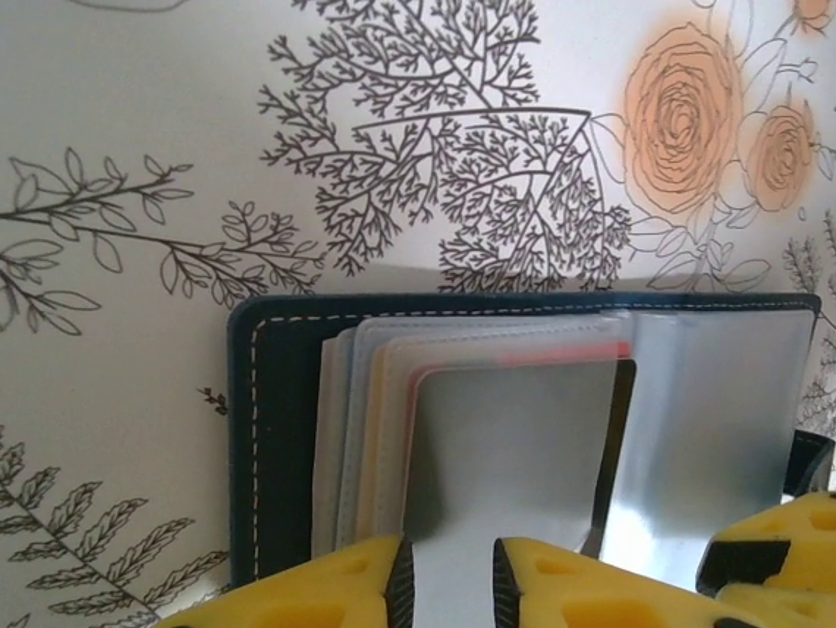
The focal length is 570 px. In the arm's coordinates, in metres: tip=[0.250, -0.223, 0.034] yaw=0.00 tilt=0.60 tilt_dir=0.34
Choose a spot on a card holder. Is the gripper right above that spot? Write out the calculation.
Card holder: pixel (277, 330)
Where the gripper would land: (424, 534)
Offset right in the picture: about -0.020 m
Offset up in the picture: about 0.039 m
Picture right, in the arm's axes = (cos(yaw), sin(yaw)) = (cos(0.00), sin(0.00)) = (1.000, 0.000)
Picture up, in the arm's axes = (-sin(yaw), cos(yaw)) = (0.000, 1.000)
Move = offset right * picture right + offset up * picture up = -0.020 * (1.000, 0.000) + 0.039 * (0.000, 1.000) = (-0.020, 0.039) m
Target = tip + move = (0.250, -0.223) + (-0.020, 0.039) = (0.230, -0.184) m
Distance to move = sqrt((-0.020)^2 + 0.039^2) = 0.044 m
Lined up (within 0.02 m)? 0.044 >= 0.02, so no
